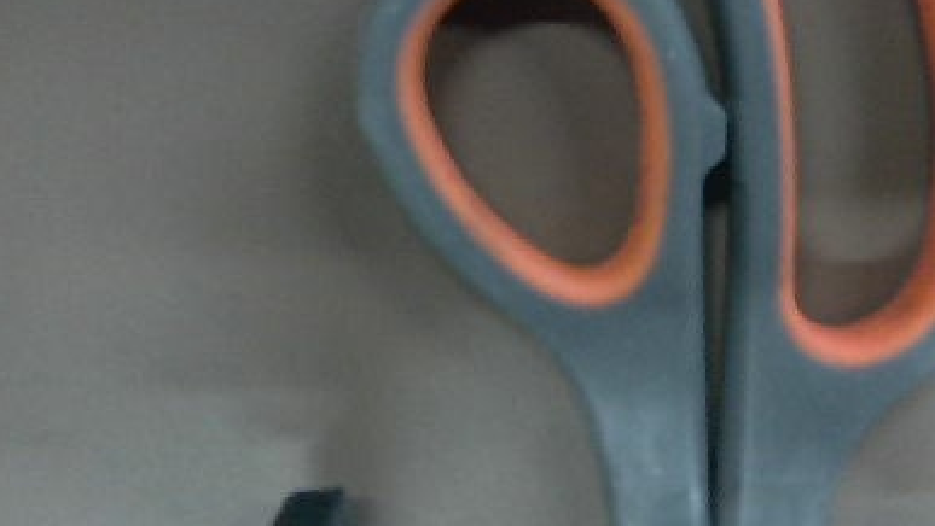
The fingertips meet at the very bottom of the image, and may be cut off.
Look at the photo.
1. Would you need to slide right to line up with the handle @ column 808, row 384?
Yes.
2. How far away from the viewer does the handle @ column 808, row 384 sit?
The depth is 140 mm.
3. Up or down from the gripper's aim in the wrist cam: how far to the handle @ column 808, row 384?
About 25 mm up.
